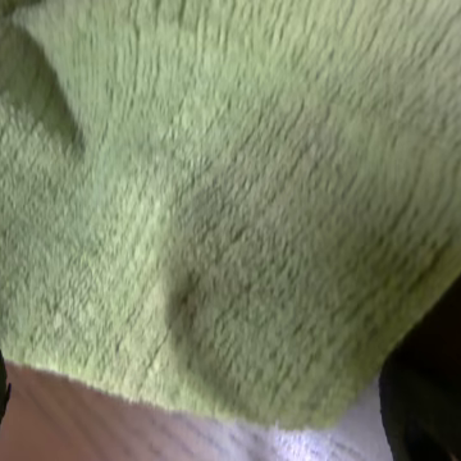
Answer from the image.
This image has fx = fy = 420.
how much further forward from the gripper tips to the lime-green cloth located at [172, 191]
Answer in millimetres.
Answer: 48
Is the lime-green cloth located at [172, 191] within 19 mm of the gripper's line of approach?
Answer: no
